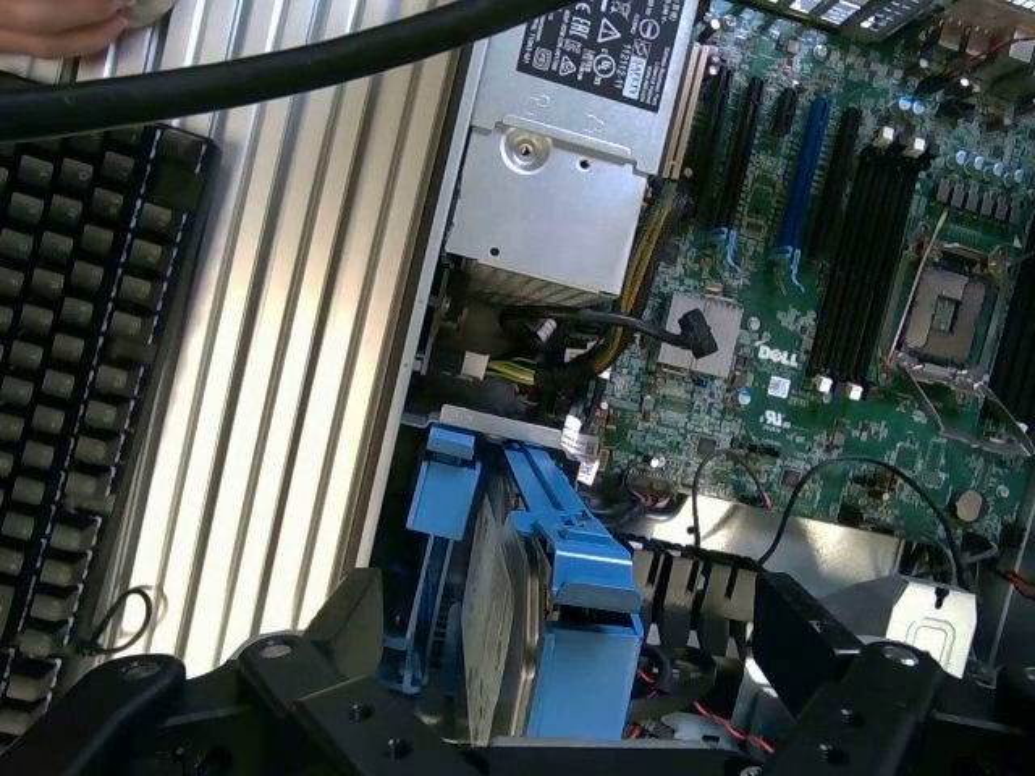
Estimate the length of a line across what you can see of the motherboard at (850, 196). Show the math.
Actual size ≈ 26.0 cm
Opposite edges: (810, 466), (874, 44)
Size in pixels = √((874 − 810)² + (466 − 44)²) = 427 px
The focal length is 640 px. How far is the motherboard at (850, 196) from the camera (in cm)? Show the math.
Depth = focal length × actual size ÷ size in pixels = 640 × 26.0 ÷ 427 = 39.0 cm
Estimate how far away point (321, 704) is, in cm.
8.0
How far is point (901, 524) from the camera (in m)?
0.41
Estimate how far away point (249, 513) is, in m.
0.38
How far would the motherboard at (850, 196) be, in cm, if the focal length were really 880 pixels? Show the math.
Depth = focal length × actual size ÷ size in pixels = 880 × 26.0 ÷ 427 = 53.6 cm
